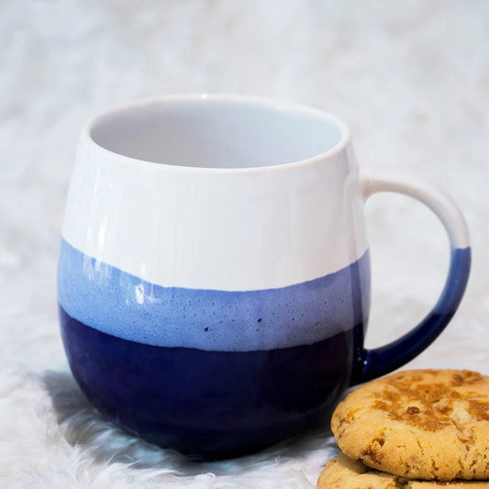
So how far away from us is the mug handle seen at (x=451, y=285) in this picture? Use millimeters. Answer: 471 mm
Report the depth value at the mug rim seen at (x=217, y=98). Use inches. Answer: 19.5 in
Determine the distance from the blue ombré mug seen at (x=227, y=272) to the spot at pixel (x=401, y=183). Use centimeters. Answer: 6.9 cm
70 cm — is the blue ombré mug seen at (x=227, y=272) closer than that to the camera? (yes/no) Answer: Yes
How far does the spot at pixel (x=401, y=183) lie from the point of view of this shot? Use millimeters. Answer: 457 mm
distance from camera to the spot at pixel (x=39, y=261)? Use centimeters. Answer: 60.7 cm
